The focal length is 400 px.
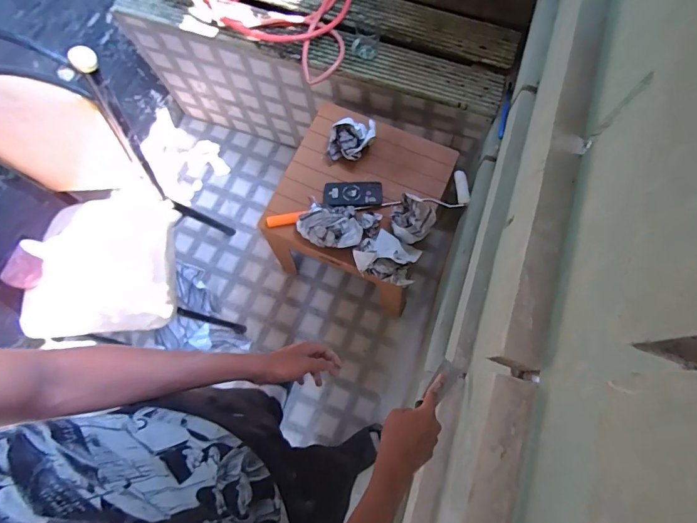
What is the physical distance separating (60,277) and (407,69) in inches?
43.19

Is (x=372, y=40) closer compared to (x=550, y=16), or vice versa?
(x=550, y=16)

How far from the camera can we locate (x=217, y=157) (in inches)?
69.70

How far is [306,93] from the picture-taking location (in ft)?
4.488

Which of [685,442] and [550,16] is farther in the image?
[550,16]

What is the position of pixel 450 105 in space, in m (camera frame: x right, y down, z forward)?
(0.308, -0.465, 1.173)

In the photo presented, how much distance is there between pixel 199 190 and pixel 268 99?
491mm

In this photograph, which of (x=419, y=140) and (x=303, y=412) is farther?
(x=303, y=412)

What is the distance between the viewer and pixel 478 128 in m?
1.216

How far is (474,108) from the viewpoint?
1160 mm

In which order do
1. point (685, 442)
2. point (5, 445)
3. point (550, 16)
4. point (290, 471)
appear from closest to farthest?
point (685, 442) < point (5, 445) < point (290, 471) < point (550, 16)

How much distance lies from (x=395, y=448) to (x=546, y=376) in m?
0.229

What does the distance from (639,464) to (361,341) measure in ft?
4.585

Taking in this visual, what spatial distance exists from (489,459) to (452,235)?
126.8 cm

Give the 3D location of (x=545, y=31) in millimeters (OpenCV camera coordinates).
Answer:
(448, -521, 869)

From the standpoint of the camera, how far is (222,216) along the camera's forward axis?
66.40 inches

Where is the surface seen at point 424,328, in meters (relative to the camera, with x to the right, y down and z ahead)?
(0.295, 0.254, 1.502)

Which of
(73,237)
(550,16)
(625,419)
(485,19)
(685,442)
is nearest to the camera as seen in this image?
(685,442)

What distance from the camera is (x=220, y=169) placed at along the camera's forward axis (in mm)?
1770

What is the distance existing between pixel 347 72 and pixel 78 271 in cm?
91.8

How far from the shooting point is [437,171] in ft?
3.902

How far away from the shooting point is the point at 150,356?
528 millimetres

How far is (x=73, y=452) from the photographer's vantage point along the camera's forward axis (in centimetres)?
31.7
